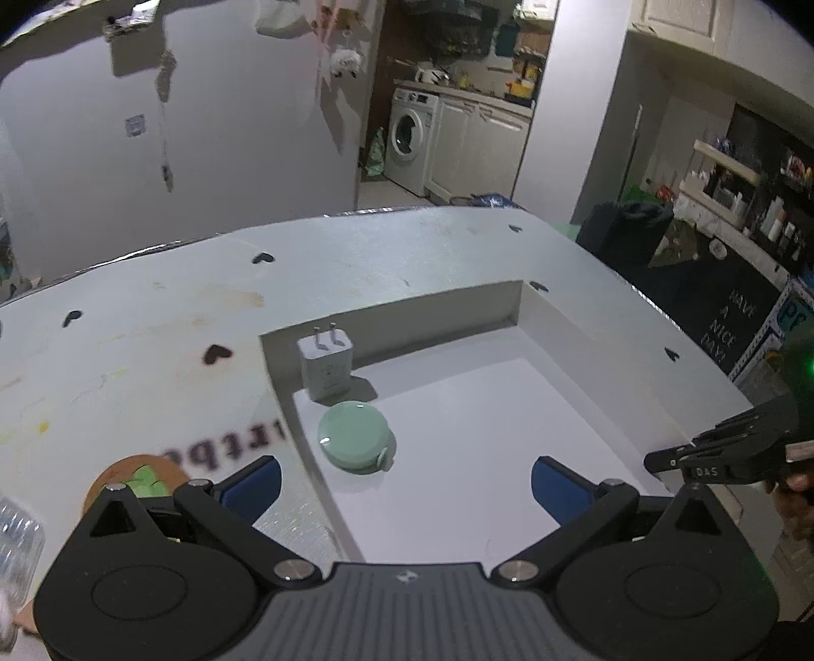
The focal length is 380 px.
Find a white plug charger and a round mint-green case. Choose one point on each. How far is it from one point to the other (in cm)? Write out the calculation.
White plug charger: pixel (325, 368), depth ~ 27.1 cm
Round mint-green case: pixel (355, 440), depth ~ 25.3 cm
Offset across the image ~ 5.4 cm
Depth offset = 27.1 - 25.3 = 1.8 cm
Straight-line distance = sqrt(offset across the image**2 + depth offset**2) = sqrt(5.4**2 + 1.8**2) = 5.7 cm
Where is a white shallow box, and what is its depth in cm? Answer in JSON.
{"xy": [509, 401], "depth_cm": 31.7}
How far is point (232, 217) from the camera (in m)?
0.97
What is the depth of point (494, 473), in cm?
26.4
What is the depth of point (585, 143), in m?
1.35
